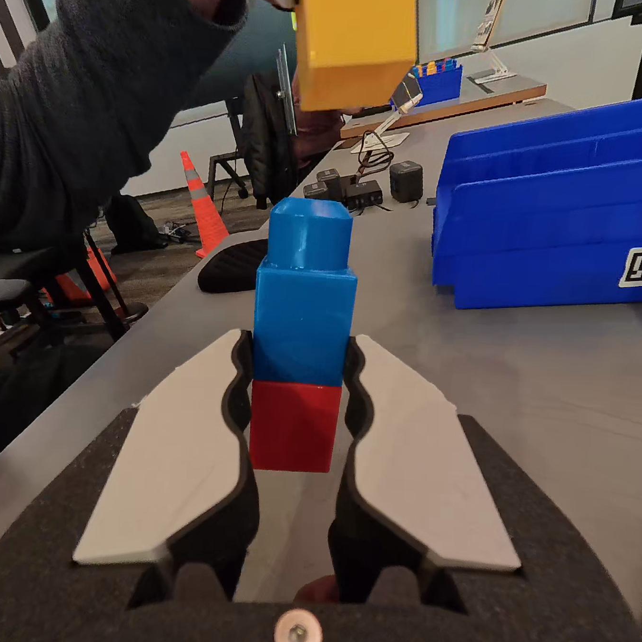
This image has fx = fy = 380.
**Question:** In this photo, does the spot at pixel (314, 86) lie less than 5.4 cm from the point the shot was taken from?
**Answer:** no

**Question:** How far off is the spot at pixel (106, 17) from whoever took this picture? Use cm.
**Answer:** Roughly 26.9 cm from the viewpoint.

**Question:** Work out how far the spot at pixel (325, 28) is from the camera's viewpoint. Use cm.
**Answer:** Maybe 12.1 cm.

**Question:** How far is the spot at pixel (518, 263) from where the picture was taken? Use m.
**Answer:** That's 0.305 m.

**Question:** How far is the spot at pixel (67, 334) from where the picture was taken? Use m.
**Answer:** The spot at pixel (67, 334) sits about 2.102 m away.

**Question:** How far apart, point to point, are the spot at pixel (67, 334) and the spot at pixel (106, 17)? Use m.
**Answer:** About 2.278 m.

